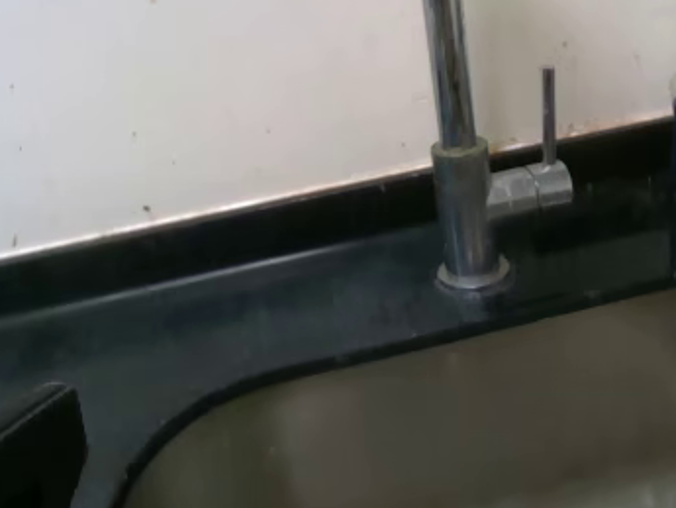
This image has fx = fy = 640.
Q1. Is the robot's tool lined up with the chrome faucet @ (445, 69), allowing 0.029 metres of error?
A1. No.

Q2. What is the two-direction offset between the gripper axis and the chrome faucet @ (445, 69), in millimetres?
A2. 26 to the right / 36 down

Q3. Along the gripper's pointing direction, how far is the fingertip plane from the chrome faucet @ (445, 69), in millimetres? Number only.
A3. 323

